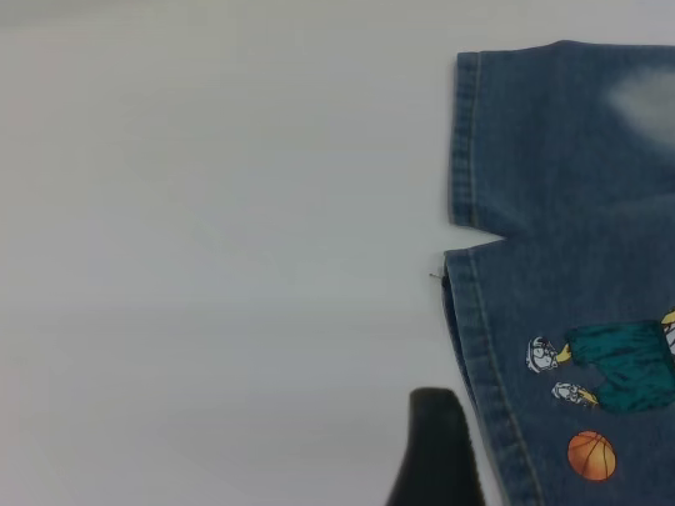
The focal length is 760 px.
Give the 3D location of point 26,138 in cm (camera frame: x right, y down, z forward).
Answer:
(-24.1, -8.9, 60.2)

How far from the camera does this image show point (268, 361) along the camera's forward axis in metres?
0.483

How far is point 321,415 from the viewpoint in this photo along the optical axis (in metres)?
0.461

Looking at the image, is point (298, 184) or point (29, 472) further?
point (298, 184)

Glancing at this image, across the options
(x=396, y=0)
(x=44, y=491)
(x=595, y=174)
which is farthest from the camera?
(x=396, y=0)

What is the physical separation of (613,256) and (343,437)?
22.3 cm

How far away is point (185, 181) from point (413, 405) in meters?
0.244

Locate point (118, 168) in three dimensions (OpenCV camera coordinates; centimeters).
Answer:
(-16.6, -6.4, 58.4)

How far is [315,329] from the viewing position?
1.634 ft

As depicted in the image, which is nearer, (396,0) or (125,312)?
(125,312)

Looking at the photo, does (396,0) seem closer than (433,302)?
No

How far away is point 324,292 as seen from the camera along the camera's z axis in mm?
515

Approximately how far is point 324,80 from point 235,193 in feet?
0.462

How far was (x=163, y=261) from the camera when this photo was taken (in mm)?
530

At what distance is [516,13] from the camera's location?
2.292 feet

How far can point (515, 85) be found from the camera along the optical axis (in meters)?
0.634

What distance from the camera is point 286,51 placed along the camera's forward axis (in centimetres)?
66.8

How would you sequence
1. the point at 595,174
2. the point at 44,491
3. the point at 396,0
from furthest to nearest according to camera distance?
1. the point at 396,0
2. the point at 595,174
3. the point at 44,491

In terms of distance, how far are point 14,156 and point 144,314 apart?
0.608 feet

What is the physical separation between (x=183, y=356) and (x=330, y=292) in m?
0.106

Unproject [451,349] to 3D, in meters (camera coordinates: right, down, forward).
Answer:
(0.073, 0.062, 0.490)

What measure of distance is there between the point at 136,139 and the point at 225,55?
0.387 ft

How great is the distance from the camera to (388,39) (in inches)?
26.65
